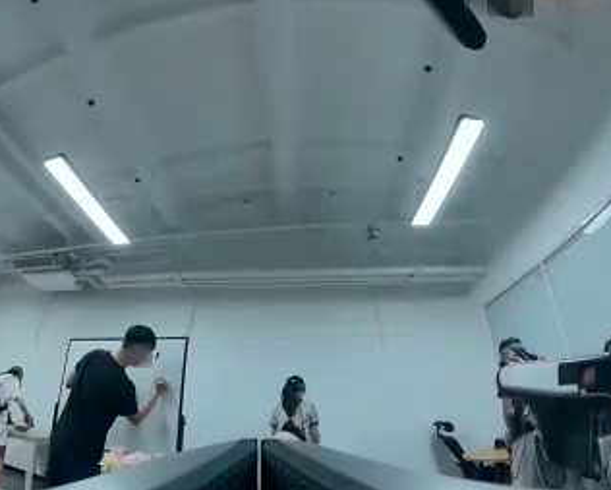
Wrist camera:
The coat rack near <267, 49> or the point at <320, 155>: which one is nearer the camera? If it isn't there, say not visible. not visible
